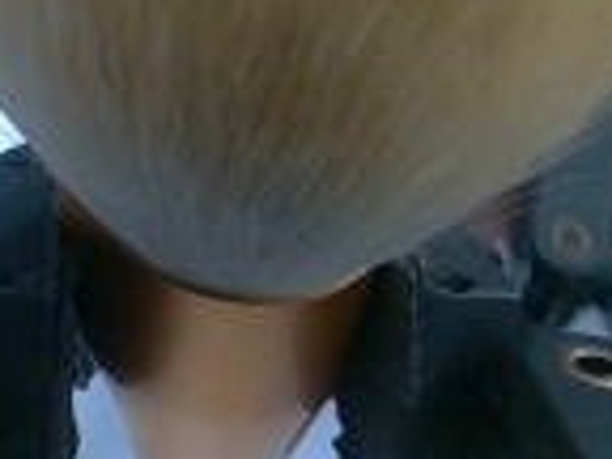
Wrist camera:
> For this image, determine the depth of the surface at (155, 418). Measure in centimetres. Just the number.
9.3
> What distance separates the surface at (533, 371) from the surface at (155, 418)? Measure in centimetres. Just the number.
3.6
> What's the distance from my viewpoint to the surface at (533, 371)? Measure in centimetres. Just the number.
7.9
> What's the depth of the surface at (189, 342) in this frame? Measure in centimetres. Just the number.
8.5
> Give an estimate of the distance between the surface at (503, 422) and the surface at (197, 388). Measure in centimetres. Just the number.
2.7
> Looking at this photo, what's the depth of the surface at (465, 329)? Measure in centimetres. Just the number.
8.6
